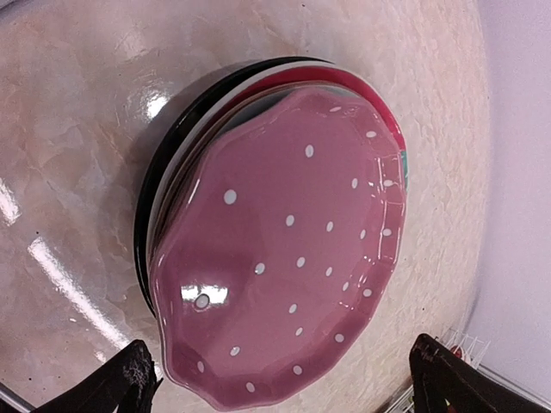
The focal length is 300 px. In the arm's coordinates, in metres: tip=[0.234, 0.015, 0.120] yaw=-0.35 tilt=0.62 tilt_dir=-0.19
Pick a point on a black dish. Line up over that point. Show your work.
Black dish: pixel (195, 111)
Spot straight below the gripper: (210, 283)
Error right in the picture ≈ 0.011 m, ignoring height (the point only appears left of the landing spot because of the viewpoint)
Error up in the picture ≈ 0.076 m
Picture right, in the arm's axes = (cos(yaw), sin(yaw)) = (cos(-0.35), sin(-0.35)) = (0.939, -0.343)
Picture up, in the arm's axes = (-sin(yaw), cos(yaw)) = (0.343, 0.939)
Move = error right × picture right + error up × picture up = 0.011 × (0.939, -0.343) + 0.076 × (0.343, 0.939) = (0.036, 0.068) m
New position = tip + move = (0.234, 0.015) + (0.036, 0.068) = (0.270, 0.083) m
Length of the move = √(0.036² + 0.068²) = 0.077 m
Already lined up (within 0.02 m)? 0.077 ≥ 0.02, so no
